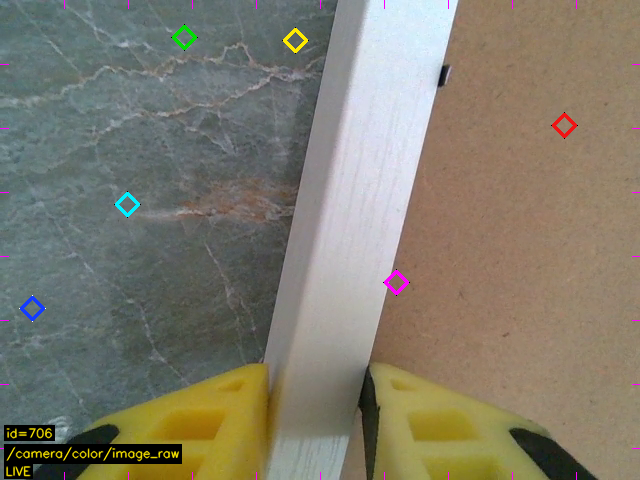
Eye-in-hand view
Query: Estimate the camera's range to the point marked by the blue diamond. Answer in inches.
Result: 3.6
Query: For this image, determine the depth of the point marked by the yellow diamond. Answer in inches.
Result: 3.7
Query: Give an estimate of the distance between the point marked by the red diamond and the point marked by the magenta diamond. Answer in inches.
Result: 2.7
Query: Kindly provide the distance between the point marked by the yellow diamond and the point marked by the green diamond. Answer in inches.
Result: 1.0
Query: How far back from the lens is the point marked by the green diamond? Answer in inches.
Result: 3.4
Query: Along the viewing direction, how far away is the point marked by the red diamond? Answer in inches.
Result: 4.5
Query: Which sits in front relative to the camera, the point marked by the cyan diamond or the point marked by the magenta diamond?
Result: point marked by the cyan diamond
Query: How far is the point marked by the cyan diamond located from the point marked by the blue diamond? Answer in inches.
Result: 1.3
